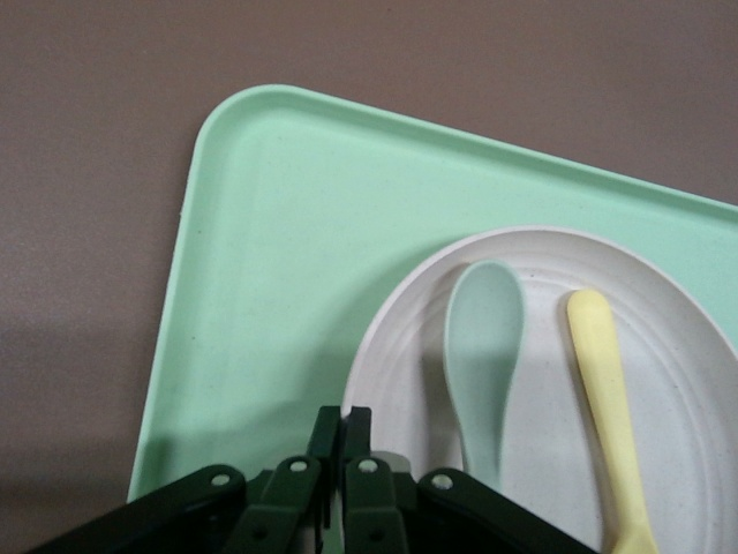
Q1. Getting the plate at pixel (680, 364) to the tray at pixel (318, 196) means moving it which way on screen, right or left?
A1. Left

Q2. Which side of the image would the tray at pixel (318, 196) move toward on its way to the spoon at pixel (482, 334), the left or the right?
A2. Right

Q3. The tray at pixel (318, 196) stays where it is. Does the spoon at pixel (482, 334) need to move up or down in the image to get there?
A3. Up

